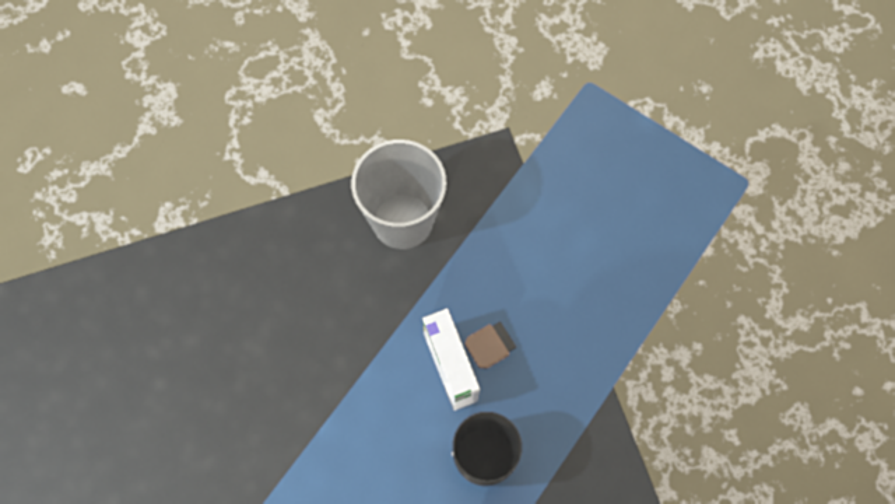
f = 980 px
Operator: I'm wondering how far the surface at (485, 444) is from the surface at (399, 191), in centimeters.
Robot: 28 cm
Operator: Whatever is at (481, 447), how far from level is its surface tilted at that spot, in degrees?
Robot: 0 deg
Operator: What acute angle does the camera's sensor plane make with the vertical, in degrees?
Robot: 70 deg
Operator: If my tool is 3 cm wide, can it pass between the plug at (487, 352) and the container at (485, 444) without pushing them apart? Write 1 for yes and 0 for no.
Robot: 1
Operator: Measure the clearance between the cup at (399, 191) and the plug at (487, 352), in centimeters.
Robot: 11 cm
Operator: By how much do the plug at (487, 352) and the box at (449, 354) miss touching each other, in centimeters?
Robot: 1 cm
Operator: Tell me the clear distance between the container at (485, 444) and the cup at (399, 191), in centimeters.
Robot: 19 cm
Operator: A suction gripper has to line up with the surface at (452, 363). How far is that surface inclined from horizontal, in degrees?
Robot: 1 deg
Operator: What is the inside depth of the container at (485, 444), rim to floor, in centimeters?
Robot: 7 cm
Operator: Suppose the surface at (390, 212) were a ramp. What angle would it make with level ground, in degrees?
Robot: 0 deg
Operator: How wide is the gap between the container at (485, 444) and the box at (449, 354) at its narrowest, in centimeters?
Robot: 2 cm
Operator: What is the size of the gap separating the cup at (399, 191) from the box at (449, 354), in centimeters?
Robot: 8 cm
